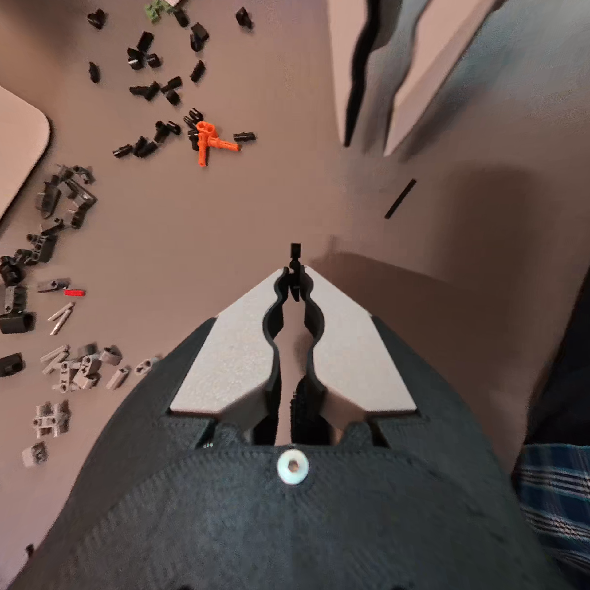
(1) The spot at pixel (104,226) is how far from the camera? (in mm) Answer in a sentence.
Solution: Along the camera's viewing axis, the spot at pixel (104,226) is 205 mm out.
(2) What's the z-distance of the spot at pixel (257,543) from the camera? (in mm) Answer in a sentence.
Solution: The spot at pixel (257,543) sits 40 mm from the camera.
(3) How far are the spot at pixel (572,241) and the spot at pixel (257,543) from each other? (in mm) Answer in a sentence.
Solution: Taking depth into account, the spot at pixel (572,241) and the spot at pixel (257,543) are 224 mm apart.
